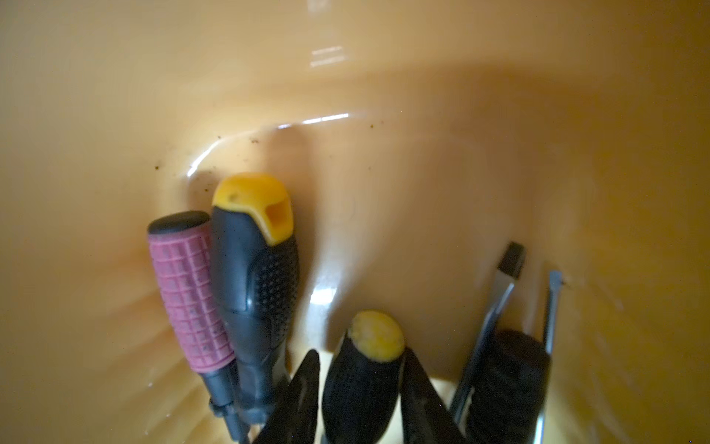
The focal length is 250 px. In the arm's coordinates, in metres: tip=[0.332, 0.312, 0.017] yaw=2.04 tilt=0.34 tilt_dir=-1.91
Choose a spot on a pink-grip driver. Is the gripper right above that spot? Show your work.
Pink-grip driver: at (187, 293)
Going straight down, the gripper lands at: (356, 362)
Offset right in the image ≈ -0.052 m
Offset up in the image ≈ 0.031 m
Image right, in the arm's axes = (cos(yaw), sin(yaw)) = (cos(2.04), sin(2.04)) = (-0.452, 0.892)
Image up, in the arm's axes = (-sin(yaw), cos(yaw)) = (-0.892, -0.452)
Move = offset right × image right + offset up × image up = -0.052 × (-0.452, 0.892) + 0.031 × (-0.892, -0.452) = (-0.004, -0.060) m
New position = tip + move = (0.332, 0.312) + (-0.004, -0.060) = (0.328, 0.252) m
Length of the move = √((-0.004)² + (-0.060)²) = 0.060 m
Lined up (within 0.02 m)? 0.060 ≥ 0.02, so no
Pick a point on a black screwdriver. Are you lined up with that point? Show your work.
Black screwdriver: at (374, 333)
Going straight down, the gripper lands at: (356, 362)
Offset right in the image ≈ 0.008 m
Offset up in the image ≈ 0.017 m
Image right, in the arm's axes = (cos(yaw), sin(yaw)) = (cos(2.04), sin(2.04)) = (-0.452, 0.892)
Image up, in the arm's axes = (-sin(yaw), cos(yaw)) = (-0.892, -0.452)
Move = offset right × image right + offset up × image up = 0.008 × (-0.452, 0.892) + 0.017 × (-0.892, -0.452) = (-0.019, -0.001) m
New position = tip + move = (0.332, 0.312) + (-0.019, -0.001) = (0.313, 0.311) m
Length of the move = √((-0.019)² + (-0.001)²) = 0.019 m
Lined up (within 0.02 m)? 0.019 < 0.02, so yes
